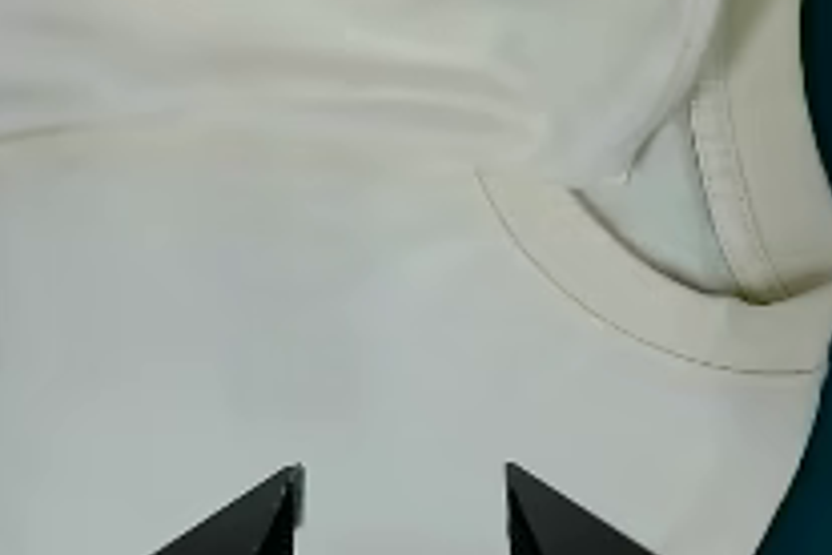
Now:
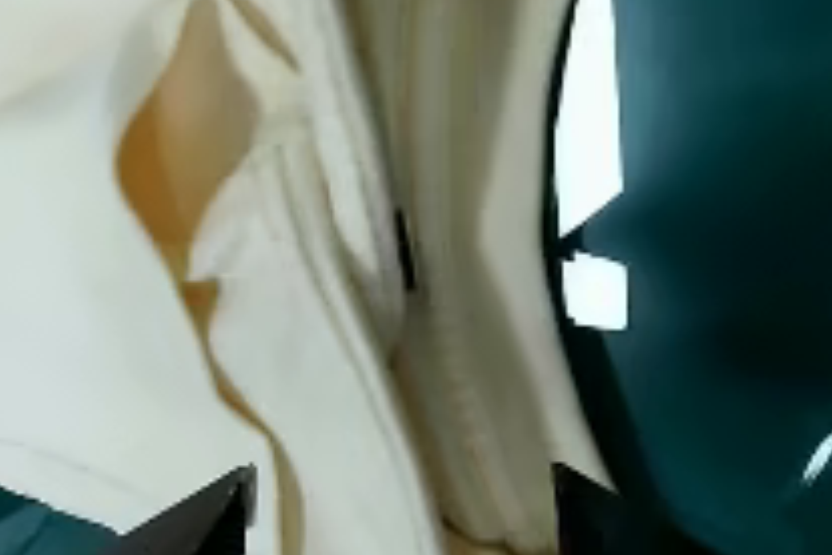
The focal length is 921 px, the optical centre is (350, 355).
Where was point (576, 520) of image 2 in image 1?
on the gripper
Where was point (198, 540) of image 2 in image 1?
on the gripper
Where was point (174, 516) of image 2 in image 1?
on the gripper
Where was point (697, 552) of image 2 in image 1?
on the gripper
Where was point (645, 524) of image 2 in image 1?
on the gripper
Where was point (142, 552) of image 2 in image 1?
on the gripper
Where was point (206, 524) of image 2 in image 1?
on the gripper
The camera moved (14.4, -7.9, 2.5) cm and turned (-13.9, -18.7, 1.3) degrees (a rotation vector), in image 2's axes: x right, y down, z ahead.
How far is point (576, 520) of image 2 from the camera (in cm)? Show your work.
In image 1: it moves with the camera, so can't triangulate
Estimated depth ≈ 16.3 cm
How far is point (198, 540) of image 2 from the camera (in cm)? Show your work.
In image 1: it moves with the camera, so can't triangulate
Estimated depth ≈ 13.5 cm
